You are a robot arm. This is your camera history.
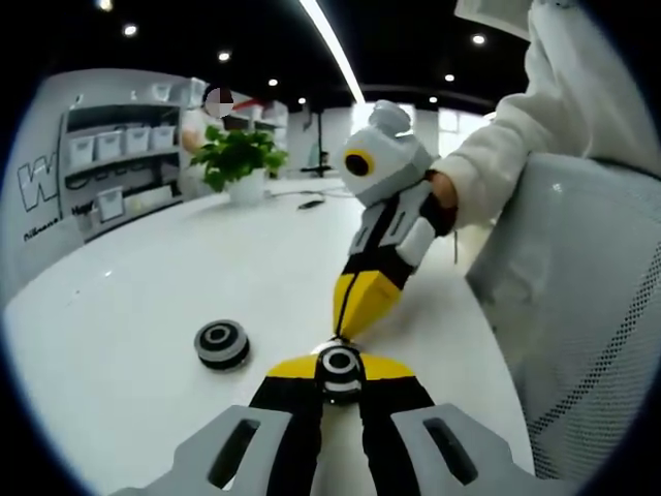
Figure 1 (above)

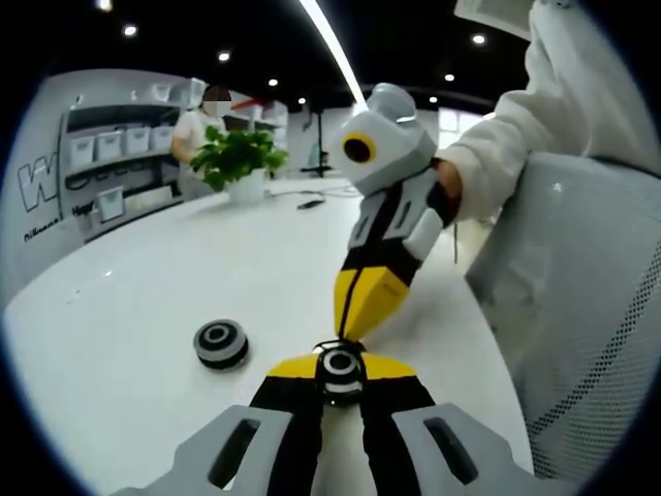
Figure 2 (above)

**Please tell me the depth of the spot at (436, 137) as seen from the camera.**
169.2 inches.

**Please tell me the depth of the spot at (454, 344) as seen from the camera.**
5.9 inches.

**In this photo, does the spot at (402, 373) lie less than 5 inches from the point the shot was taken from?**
Yep.

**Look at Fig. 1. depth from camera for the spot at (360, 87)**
142.8 inches.

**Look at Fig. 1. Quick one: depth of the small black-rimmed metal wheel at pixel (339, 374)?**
4.1 inches.

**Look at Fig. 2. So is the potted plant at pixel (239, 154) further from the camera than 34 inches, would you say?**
Nope.

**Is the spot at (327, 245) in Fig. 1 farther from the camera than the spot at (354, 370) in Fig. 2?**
Yep.

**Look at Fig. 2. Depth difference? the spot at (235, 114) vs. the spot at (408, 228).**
94.7 inches.

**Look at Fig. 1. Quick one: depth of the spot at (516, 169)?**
7.2 inches.

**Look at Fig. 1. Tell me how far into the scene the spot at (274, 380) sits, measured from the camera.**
3.2 inches.

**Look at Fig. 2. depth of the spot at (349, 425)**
3.8 inches.

